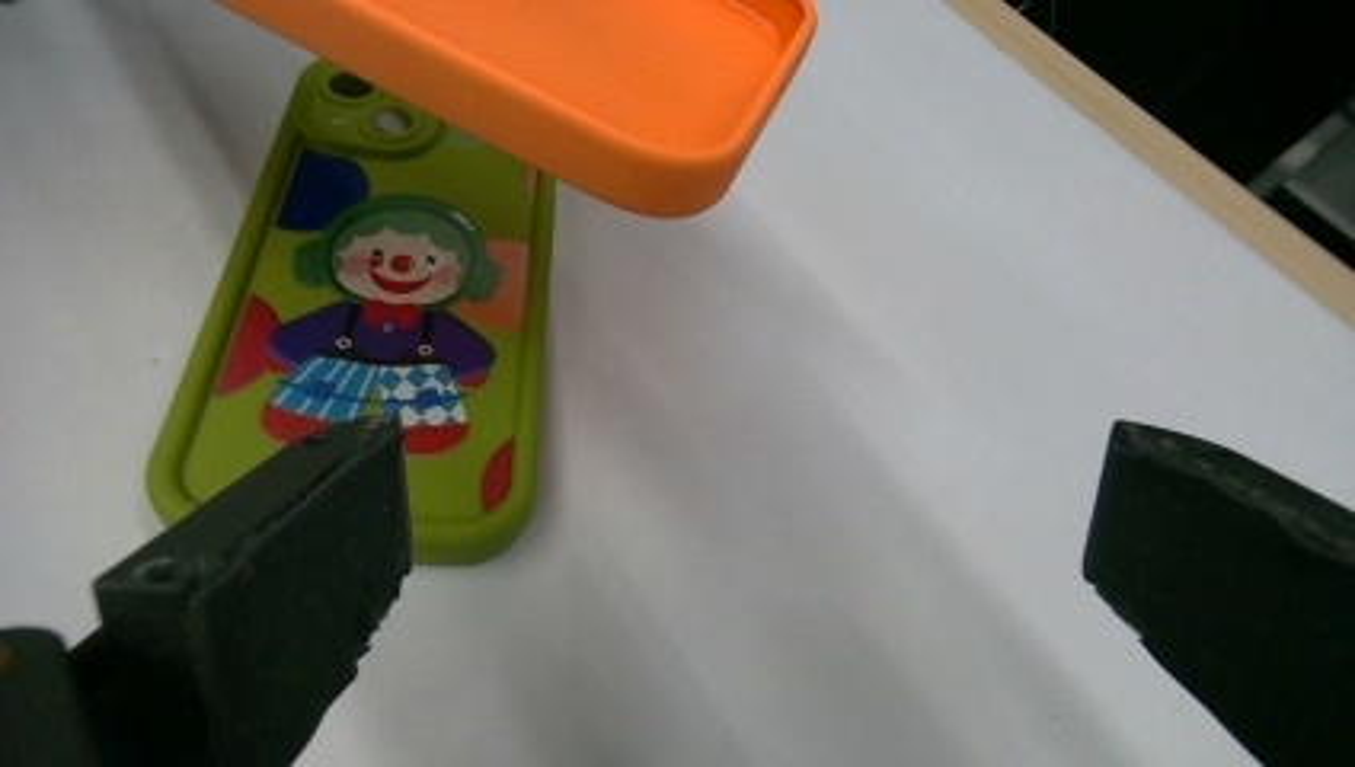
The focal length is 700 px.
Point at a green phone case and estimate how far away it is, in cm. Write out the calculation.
Location: (378, 311)
Edge pixels: (222, 283), (538, 404)
Span in pixels = √((538 - 222)² + (404 - 283)²) = 338 px
Physical span ≈ 7.8 cm
Distance = focal length × physical span / span in pixels = 700 × 7.8 / 338 = 16.2 cm
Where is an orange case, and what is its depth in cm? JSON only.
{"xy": [618, 87], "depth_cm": 11.9}
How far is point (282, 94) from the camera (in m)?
0.21
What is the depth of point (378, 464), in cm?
7.3
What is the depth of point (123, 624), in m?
0.05
